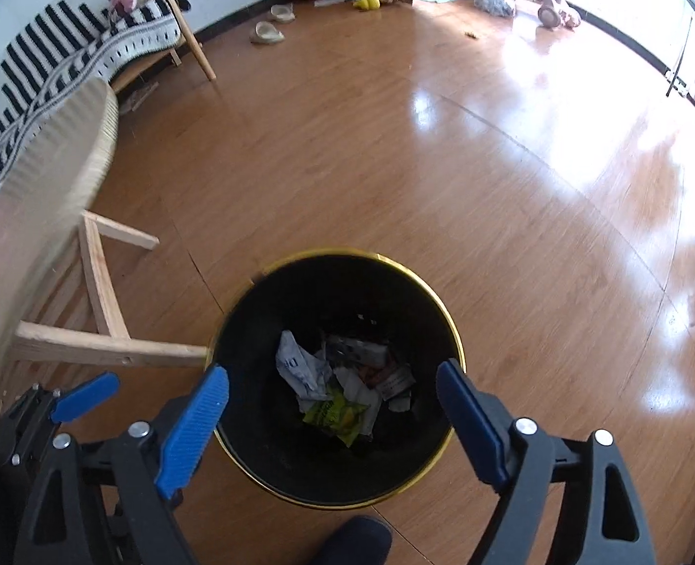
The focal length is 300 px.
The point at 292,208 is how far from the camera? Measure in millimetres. 648 mm
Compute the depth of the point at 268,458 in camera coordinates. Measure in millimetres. 279 mm
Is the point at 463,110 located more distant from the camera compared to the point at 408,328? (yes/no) Yes
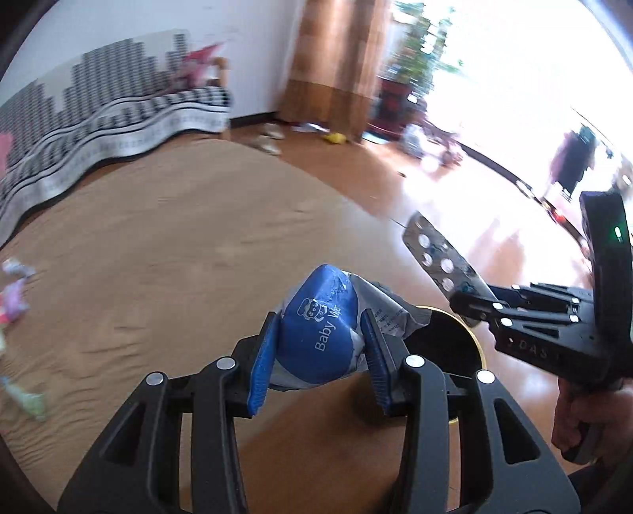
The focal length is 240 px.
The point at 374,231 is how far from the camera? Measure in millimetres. 310 mm
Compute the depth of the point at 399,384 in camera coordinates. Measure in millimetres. 71 mm
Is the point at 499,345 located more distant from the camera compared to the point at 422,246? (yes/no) No
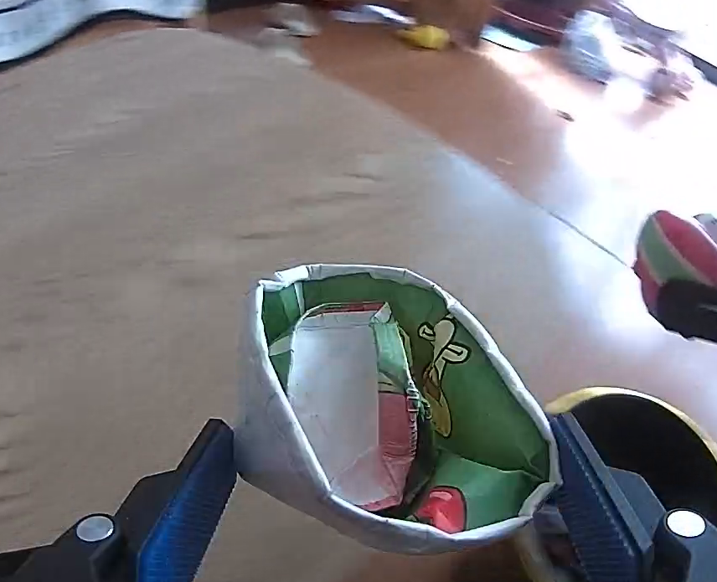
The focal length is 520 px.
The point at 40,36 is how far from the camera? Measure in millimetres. 788 mm
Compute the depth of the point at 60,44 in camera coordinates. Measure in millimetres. 834 mm
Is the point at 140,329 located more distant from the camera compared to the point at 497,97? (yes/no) No
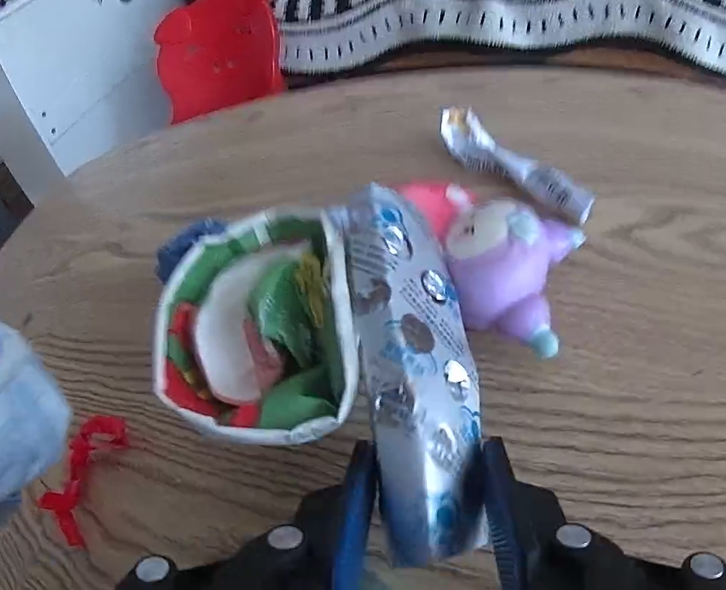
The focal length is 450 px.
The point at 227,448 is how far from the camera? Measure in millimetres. 166 mm
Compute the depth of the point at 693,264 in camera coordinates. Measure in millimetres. 157 mm
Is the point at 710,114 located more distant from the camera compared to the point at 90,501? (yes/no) Yes
